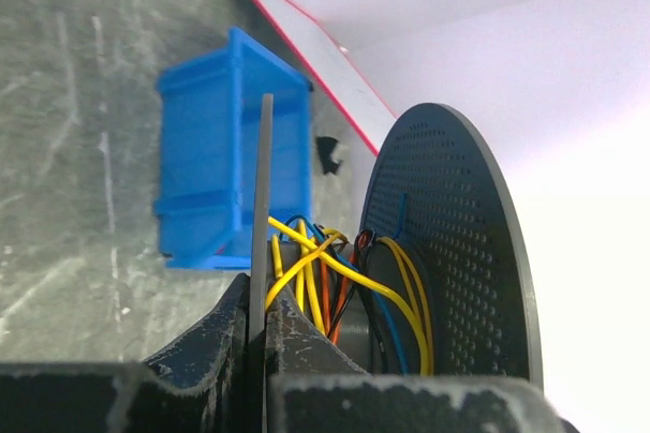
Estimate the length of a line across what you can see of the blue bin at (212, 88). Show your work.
Actual size ≈ 25.0 cm
Edge pixels: (232, 28), (232, 269)
Size in the image = 269 - 28 = 241 px
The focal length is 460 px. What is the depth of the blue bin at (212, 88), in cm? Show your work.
Distance from the camera = focal length · actual size / size in the image = 460 · 25.0 / 241 = 47.7 cm
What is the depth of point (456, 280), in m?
0.139
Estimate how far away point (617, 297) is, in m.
0.780
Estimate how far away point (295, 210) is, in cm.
56.2
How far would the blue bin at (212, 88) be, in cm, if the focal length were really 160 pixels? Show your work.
Distance from the camera = focal length · actual size / size in the image = 160 · 25.0 / 241 = 16.6 cm
